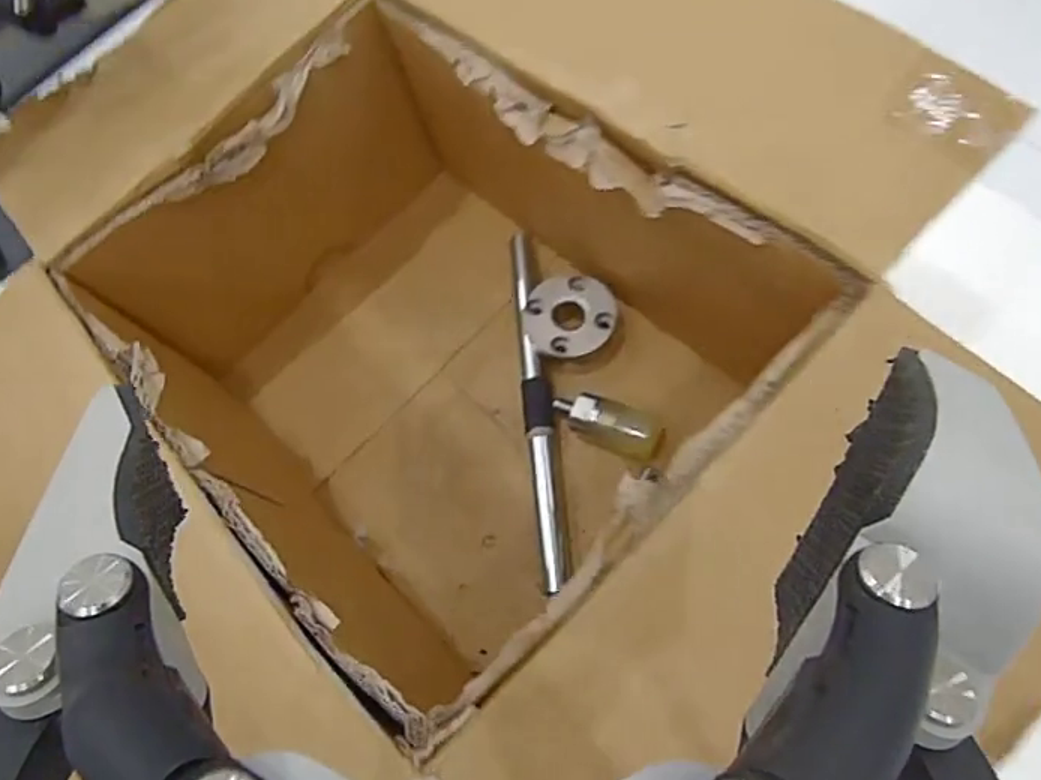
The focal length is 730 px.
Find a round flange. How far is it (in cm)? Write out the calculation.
Position in the image: (570, 318)
Edge pixels: (524, 323), (616, 310)
Size in the image = sqrt((616 - 524)^2 + (323 - 310)^2) = 93 px
Actual size ≈ 5.6 cm
Depth = focal length * actual size / size in the image = 730 * 5.6 / 93 = 44.0 cm
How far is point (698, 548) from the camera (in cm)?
24.5
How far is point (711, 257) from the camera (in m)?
0.33
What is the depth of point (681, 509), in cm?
25.0
